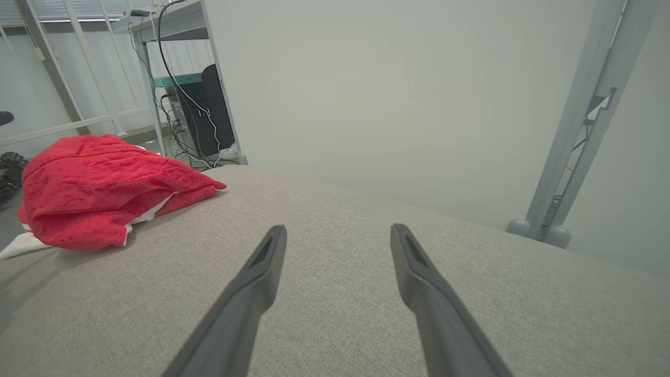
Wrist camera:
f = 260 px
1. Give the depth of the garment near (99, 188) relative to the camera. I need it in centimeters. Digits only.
29.4
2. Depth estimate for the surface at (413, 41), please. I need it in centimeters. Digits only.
51.8
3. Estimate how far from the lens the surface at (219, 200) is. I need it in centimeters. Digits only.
40.6
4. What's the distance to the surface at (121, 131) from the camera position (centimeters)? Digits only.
217.6
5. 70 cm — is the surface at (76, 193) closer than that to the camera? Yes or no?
yes
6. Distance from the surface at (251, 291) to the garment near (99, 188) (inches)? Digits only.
13.2
